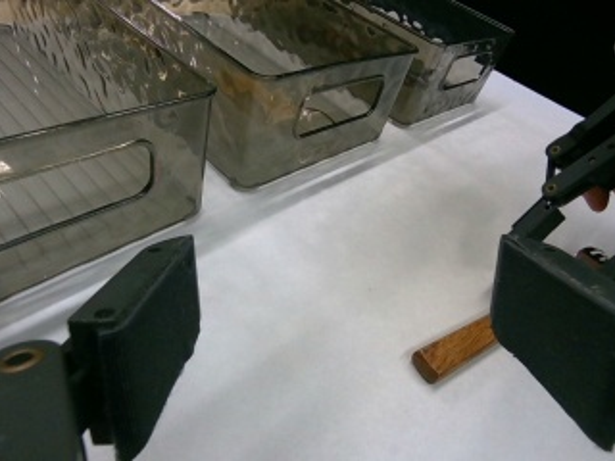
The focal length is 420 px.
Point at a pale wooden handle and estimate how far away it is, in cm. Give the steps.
Location: (439, 358)
Opposite edges: (448, 334), (463, 363)
Span in pixels = √((463 − 448)² + (363 − 334)²) = 33 px
True span ≈ 1.5 cm
Distance = focal length × true span / span in pixels = 420 × 1.5 / 33 = 19.1 cm
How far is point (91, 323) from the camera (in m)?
0.064
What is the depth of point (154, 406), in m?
0.076
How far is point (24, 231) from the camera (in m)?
0.159
